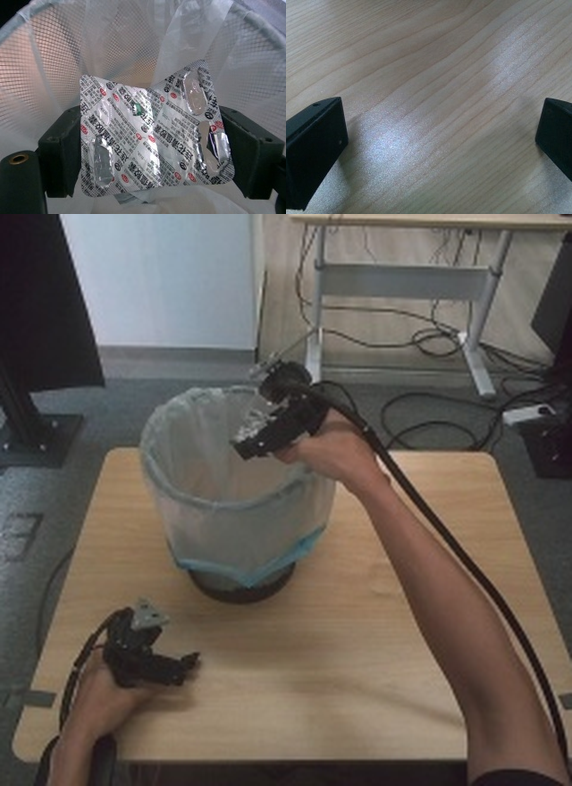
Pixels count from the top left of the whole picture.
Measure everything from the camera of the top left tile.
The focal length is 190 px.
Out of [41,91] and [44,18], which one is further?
[41,91]

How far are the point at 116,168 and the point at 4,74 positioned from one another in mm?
133

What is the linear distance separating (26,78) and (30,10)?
58 mm

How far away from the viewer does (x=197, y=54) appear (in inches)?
7.89

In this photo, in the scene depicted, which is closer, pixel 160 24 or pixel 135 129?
pixel 135 129

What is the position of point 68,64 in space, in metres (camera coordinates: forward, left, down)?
(0.212, 0.084, -0.048)

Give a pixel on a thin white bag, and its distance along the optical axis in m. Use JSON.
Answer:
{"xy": [122, 40], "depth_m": 0.225}

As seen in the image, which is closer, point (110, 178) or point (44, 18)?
point (110, 178)

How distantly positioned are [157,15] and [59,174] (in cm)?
17.3

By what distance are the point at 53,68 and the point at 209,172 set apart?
0.181m

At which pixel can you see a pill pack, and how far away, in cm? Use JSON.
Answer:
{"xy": [153, 143], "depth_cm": 8.7}

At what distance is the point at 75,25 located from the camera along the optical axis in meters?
0.185

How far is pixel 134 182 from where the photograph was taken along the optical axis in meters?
0.077

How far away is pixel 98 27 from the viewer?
0.199m

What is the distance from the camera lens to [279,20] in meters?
1.404

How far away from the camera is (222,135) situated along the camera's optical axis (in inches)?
3.34

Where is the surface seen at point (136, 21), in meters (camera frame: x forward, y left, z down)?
(0.202, 0.007, -0.089)

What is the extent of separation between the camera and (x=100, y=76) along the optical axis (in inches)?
10.39

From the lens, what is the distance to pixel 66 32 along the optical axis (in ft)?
0.607
